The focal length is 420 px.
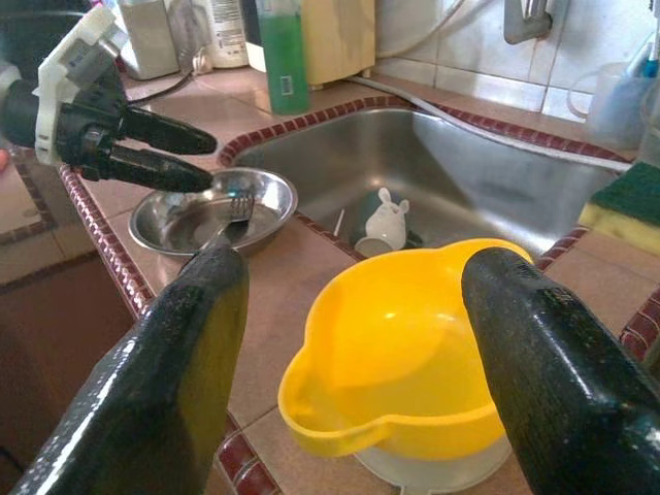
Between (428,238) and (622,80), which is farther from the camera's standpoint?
(428,238)

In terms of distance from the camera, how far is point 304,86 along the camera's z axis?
2.049ft

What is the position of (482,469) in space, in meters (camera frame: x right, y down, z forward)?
(0.068, 0.103, 0.186)

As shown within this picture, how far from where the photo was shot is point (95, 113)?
1.041ft

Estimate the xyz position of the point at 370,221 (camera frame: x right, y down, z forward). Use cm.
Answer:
(5.3, -2.7, 54.5)

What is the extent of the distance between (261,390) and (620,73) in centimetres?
48.3

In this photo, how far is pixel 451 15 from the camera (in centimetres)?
62.9

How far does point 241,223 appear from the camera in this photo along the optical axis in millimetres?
392

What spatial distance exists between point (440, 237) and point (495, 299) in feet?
1.826

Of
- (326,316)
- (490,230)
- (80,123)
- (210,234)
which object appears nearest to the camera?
(326,316)

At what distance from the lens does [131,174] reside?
31.9cm

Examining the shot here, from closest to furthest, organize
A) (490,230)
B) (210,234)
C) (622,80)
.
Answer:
1. (210,234)
2. (622,80)
3. (490,230)

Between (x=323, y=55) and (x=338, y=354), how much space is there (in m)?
0.571

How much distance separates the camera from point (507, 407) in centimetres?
7.8

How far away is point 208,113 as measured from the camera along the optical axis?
2.198 feet

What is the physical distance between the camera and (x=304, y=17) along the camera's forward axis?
614 mm

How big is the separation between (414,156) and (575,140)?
0.241 metres

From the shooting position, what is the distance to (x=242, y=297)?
0.313ft

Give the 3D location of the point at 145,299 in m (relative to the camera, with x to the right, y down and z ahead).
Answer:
(-0.142, 0.044, 0.317)

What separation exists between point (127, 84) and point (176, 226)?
2.017 feet

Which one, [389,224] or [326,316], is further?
[389,224]

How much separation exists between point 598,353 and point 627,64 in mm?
542

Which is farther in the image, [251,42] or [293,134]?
[251,42]
